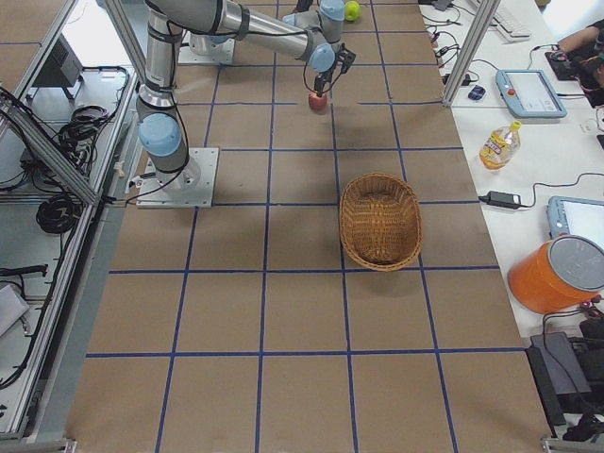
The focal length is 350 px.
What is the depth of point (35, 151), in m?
1.58
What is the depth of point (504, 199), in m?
1.25
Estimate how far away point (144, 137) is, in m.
1.02
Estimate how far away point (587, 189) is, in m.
1.29
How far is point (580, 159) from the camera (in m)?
1.36
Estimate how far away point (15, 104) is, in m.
1.44
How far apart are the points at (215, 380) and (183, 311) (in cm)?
21.5
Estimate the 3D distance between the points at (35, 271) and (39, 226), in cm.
25.7
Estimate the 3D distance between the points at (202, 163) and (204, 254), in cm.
34.5
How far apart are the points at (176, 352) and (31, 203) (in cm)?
161.8
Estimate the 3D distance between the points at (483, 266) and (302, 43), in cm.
83.8
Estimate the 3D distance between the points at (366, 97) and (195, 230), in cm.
87.3
